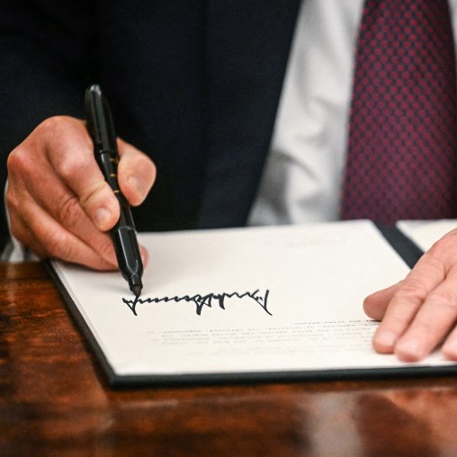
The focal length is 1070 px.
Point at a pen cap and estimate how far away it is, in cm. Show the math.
Position in the image: (99, 120)
Edges: (91, 85), (107, 150)
Apparent size = √((107 − 91)² + (150 − 85)²) = 67 px
Real size ≈ 3.9 cm
Depth = focal length × real size / apparent size = 1070 × 3.9 / 67 = 62.3 cm
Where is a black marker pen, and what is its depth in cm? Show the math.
Position in the image: (110, 173)
Edges: (92, 86), (138, 295)
Apparent size = √((138 − 92)² + (295 − 86)²) = 214 px
Real size ≈ 12.4 cm
Depth = focal length × real size / apparent size = 1070 × 12.4 / 214 = 62.0 cm
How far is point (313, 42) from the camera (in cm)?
79.5
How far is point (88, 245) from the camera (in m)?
0.611
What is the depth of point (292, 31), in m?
0.769
